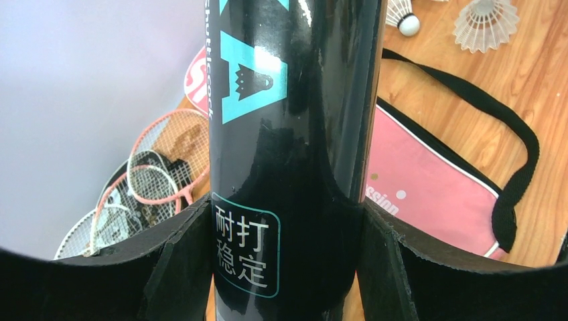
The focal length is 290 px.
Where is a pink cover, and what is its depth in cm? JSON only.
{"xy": [420, 187], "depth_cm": 30.3}
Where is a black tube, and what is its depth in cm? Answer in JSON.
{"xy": [295, 49], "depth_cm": 8.2}
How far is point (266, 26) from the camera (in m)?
0.08
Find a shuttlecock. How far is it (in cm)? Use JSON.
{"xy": [485, 23], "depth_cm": 33.3}
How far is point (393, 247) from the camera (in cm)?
8.7
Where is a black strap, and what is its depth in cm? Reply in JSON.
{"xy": [472, 93], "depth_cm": 32.8}
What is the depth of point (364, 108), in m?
0.10
